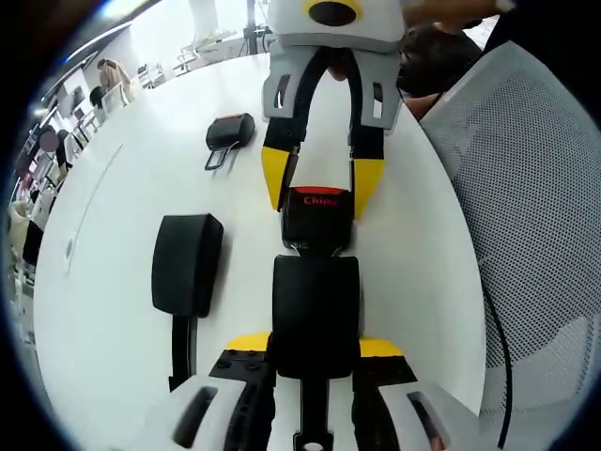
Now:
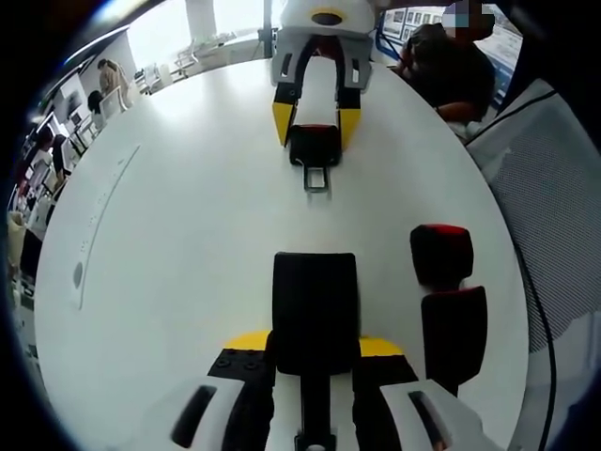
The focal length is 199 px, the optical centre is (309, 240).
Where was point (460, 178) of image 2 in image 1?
[400, 146]
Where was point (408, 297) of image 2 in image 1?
hidden
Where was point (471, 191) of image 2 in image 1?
[414, 158]
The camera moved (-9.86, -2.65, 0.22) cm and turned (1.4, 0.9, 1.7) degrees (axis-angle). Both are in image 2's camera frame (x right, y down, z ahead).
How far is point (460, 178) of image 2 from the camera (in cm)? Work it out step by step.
Match in image 1: (400, 146)
Lens distortion: too large to triangulate
Depth by eye ~ 19.7 cm
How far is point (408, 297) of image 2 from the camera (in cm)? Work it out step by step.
Match in image 1: hidden, so can't triangulate
Depth by eye ~ 13.6 cm
